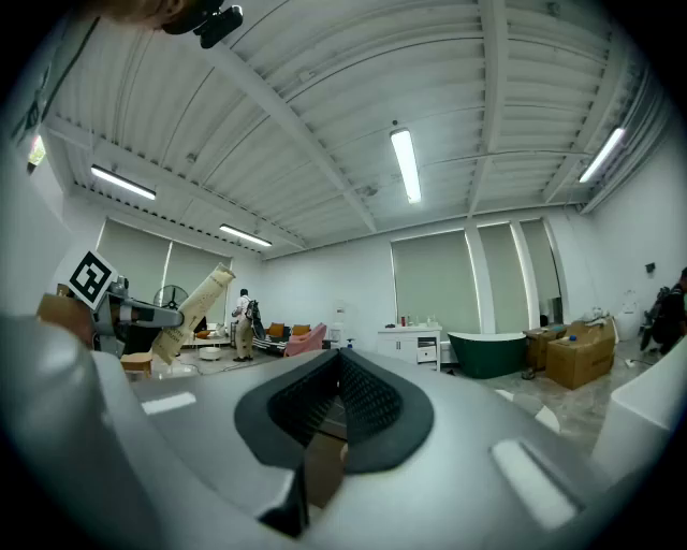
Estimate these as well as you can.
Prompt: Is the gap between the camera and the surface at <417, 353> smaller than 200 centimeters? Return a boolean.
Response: false

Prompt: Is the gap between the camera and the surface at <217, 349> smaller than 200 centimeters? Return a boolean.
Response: false

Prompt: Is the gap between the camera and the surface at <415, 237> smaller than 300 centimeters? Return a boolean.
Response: false

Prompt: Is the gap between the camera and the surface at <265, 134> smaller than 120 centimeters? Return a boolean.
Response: false

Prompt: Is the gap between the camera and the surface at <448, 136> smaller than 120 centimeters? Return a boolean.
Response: false

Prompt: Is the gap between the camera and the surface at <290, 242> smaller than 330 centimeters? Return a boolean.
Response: false

